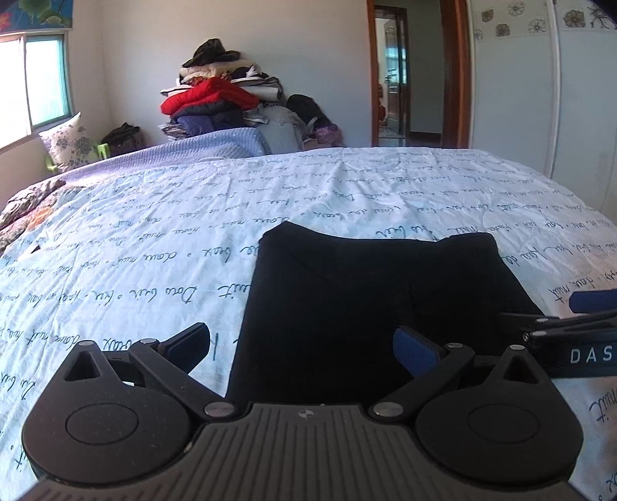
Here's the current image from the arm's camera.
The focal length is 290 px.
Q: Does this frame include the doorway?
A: Yes.
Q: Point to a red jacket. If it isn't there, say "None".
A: x=208, y=96
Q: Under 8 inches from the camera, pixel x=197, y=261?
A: No.
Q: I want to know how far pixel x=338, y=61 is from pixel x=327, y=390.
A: 106 inches.
